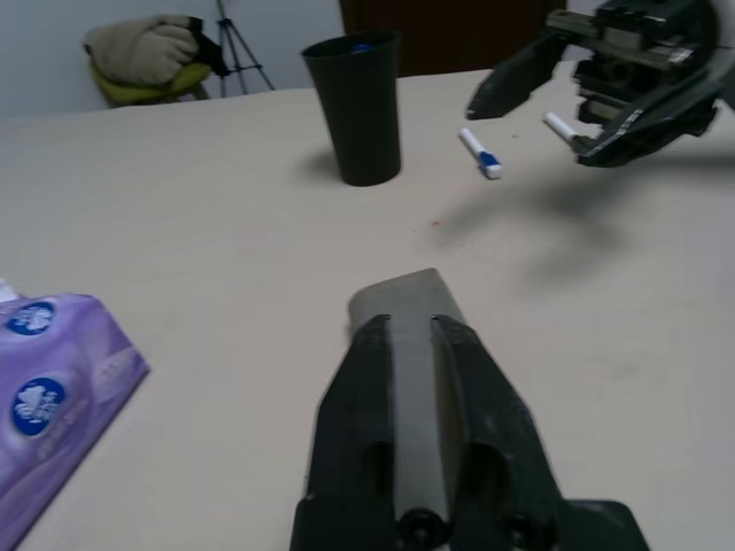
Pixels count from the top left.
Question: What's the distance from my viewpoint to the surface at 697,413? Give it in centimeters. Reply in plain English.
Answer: It's about 19.2 centimeters away.

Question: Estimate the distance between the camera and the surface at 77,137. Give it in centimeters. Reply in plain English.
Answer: Estimated at 75.3 centimeters.

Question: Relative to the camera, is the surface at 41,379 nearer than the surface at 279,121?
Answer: yes

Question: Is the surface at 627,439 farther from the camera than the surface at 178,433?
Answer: no

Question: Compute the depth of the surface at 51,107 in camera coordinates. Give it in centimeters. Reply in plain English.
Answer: That's 148.5 centimeters.

